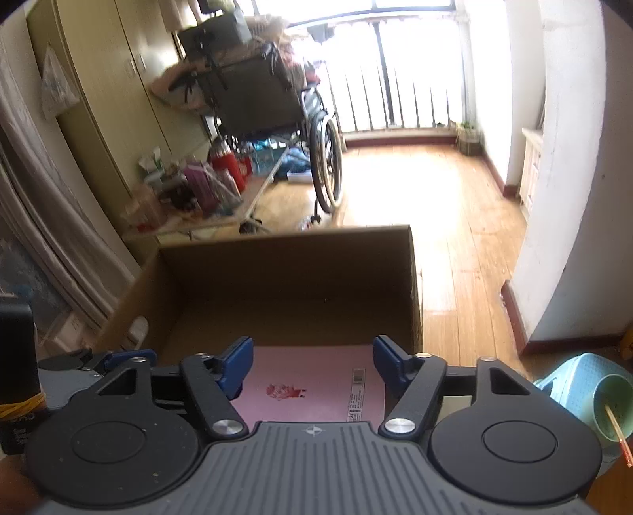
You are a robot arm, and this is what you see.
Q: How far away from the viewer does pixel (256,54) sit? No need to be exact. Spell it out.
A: nine hundred thirty-five millimetres
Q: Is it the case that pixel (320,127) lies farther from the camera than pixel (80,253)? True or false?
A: true
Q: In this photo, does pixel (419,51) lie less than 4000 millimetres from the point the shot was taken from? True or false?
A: true
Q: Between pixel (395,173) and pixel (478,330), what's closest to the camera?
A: pixel (478,330)
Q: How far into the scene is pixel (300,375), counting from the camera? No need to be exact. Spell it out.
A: three hundred twenty-eight millimetres
